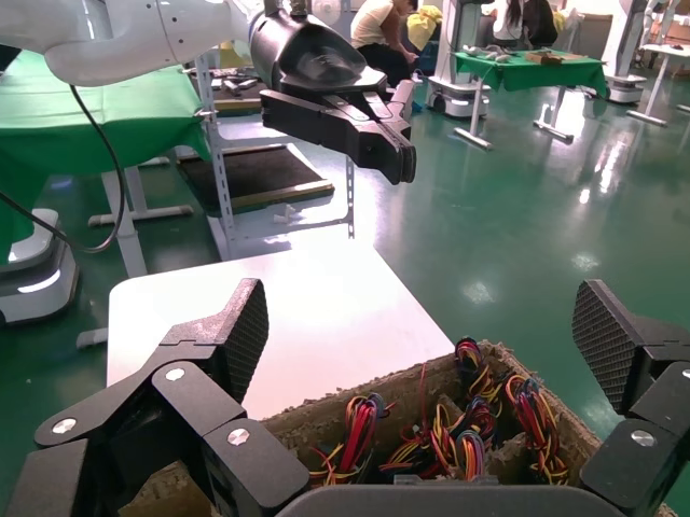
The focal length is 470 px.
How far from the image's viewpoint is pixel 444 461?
380 millimetres

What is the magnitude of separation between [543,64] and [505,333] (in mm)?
2347

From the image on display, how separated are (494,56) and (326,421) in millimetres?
3431

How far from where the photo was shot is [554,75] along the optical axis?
10.503 feet

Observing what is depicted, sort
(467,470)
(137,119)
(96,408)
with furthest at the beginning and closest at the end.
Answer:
(137,119) > (467,470) > (96,408)

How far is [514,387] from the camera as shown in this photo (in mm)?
405

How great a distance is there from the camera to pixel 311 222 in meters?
1.721

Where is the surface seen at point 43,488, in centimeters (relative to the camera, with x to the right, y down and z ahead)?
(-4.5, 3.5, 7.5)

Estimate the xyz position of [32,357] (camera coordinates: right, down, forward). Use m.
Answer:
(-0.973, 0.311, 1.557)

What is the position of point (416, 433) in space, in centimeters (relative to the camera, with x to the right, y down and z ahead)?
(6.6, 16.0, 42.4)

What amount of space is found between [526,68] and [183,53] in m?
3.128

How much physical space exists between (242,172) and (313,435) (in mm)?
1539

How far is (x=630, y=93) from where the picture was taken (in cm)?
423.9

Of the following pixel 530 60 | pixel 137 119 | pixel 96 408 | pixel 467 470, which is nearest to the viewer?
pixel 96 408

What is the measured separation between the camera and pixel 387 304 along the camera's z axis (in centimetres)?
95.0

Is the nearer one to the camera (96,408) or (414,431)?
(96,408)

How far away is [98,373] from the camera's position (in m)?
1.492

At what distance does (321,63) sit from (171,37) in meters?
0.265

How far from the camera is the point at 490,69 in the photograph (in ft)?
10.258

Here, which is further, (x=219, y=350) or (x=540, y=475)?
(x=540, y=475)

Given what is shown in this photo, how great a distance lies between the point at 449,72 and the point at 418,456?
3.912 metres

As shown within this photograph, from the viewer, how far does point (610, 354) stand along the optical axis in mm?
117

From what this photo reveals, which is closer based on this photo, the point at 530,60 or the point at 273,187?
the point at 273,187
